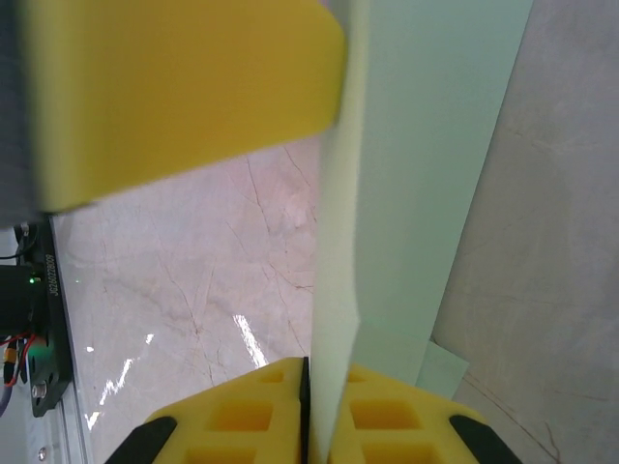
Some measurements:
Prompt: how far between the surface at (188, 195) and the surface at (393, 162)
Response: Somewhere around 12.5 cm.

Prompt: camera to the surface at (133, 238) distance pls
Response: Maybe 24.5 cm.

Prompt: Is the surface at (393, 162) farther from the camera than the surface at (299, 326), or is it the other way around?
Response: That's the surface at (299, 326).

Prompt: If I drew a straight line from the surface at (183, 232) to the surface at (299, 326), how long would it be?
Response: 9.6 cm

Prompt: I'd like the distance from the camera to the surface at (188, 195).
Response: 20.5 cm from the camera.

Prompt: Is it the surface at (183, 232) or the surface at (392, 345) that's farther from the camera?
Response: The surface at (183, 232), by depth.

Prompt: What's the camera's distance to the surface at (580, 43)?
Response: About 9.0 cm.

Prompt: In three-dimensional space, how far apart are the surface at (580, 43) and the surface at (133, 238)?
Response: The distance is about 23.9 cm.

